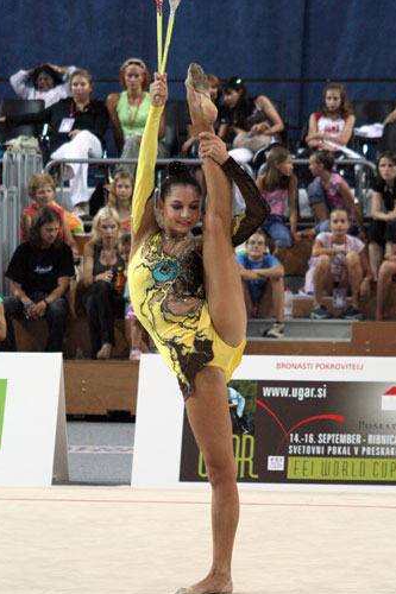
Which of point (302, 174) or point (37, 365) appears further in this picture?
point (302, 174)

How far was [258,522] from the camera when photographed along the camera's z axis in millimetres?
8908

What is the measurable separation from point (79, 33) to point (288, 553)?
53.4ft

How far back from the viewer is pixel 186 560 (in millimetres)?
7351

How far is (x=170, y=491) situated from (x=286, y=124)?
9314 millimetres

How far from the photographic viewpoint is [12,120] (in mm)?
20177

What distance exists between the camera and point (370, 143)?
64.1 feet

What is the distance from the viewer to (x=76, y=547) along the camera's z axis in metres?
7.77

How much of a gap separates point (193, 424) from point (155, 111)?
1044 mm

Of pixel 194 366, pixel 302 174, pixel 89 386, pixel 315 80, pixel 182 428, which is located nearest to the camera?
pixel 194 366

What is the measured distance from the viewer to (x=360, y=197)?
17.8 m

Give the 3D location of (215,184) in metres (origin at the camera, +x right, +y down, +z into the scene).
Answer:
(0.06, -0.35, 6.37)

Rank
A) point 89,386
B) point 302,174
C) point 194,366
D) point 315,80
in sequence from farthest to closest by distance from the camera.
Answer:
point 315,80 > point 302,174 > point 89,386 > point 194,366

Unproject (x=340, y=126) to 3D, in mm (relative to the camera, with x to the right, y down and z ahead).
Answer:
(1303, -1559, 18633)

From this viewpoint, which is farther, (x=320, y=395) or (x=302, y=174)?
(x=302, y=174)

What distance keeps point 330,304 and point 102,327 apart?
6.62 feet

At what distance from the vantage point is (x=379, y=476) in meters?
10.7

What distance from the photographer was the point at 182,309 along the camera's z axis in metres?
6.59

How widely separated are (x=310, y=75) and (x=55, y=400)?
40.0ft

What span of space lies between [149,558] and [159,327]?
1085mm

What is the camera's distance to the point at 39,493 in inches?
400

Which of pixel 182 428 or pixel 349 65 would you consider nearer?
pixel 182 428

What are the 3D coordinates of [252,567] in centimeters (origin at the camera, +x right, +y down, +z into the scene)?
(19, 95, 715)
